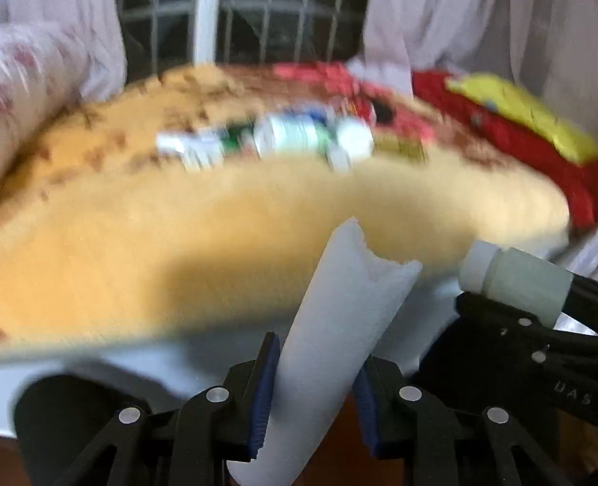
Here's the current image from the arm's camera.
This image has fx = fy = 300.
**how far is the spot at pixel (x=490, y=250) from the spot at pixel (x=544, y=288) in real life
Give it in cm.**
4.0 cm

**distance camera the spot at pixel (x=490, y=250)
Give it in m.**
0.143 m

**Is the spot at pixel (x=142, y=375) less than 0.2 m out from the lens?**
nope

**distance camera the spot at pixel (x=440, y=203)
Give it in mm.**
256 mm

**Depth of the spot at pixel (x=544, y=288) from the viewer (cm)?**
11.1 cm

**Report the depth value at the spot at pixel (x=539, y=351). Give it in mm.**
90 mm

